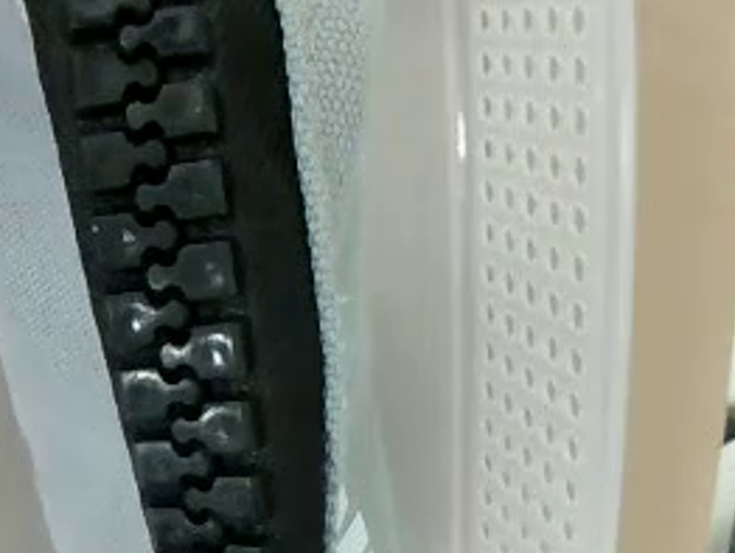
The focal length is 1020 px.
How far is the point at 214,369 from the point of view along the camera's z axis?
101mm

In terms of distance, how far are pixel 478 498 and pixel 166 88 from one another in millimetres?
234

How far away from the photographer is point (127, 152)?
9.6cm

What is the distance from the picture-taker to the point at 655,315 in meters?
0.349

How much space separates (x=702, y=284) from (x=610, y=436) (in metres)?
0.129

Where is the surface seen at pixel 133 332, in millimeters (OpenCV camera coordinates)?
(-23, 5, 100)

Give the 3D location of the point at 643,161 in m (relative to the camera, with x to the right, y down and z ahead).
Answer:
(0.095, -0.040, 0.341)

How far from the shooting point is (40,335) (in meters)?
0.141

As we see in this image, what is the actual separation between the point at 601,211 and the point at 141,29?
16.5 centimetres

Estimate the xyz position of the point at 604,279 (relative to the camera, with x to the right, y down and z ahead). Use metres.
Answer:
(0.057, 0.000, 0.242)

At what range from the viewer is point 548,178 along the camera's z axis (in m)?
0.260

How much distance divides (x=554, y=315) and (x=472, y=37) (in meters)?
0.085

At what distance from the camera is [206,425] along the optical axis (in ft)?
0.337

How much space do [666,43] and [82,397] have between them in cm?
26.1

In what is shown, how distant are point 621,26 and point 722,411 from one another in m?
0.188

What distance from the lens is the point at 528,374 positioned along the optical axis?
280mm

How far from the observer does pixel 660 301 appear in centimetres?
34.9

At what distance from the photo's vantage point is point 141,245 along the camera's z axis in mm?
98
